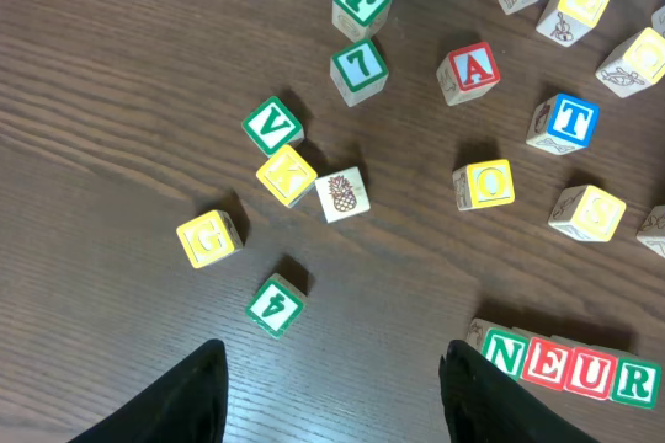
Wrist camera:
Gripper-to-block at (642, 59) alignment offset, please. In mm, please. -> 214 mm right / 53 mm up
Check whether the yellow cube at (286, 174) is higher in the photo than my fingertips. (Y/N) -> Y
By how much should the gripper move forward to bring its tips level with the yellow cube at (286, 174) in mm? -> 181 mm
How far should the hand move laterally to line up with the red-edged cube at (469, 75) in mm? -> 94 mm right
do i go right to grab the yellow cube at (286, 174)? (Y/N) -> N
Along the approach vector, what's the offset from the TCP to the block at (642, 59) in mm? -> 223 mm
